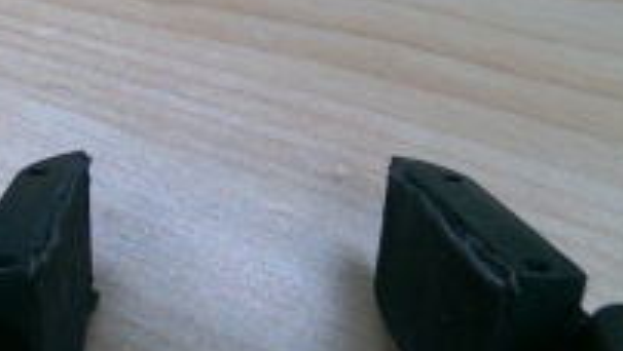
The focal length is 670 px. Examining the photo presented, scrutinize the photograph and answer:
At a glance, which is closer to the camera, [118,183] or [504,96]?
[118,183]

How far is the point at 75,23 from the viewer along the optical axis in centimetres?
13.0

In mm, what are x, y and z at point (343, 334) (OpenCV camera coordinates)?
(5, 25, 107)

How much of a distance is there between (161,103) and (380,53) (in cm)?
4.5

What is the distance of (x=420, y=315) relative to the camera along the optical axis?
8.6cm

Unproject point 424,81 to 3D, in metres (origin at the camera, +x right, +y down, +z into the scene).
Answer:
(0.021, -0.018, 0.137)

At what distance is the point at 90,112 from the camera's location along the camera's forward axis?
12.0cm

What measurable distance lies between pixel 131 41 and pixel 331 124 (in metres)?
0.043

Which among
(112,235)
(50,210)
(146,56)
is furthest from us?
(146,56)

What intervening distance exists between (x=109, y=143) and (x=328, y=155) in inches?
1.56

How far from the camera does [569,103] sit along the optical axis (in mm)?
140

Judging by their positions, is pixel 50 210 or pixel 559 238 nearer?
pixel 50 210

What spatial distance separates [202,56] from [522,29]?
0.066 meters

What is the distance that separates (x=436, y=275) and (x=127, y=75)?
7.3 cm

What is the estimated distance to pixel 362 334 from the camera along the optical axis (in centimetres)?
10.8

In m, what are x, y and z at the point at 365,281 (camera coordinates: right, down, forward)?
(0.008, 0.017, 0.112)

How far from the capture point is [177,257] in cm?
10.8

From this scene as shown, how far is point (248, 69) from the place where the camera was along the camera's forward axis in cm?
13.1

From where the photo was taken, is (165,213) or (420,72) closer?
(165,213)

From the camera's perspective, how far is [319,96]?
13.0 cm

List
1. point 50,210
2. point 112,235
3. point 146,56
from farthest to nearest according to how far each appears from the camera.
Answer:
point 146,56
point 112,235
point 50,210

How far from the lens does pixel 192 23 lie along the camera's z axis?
13.5cm

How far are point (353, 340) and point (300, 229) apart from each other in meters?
0.020
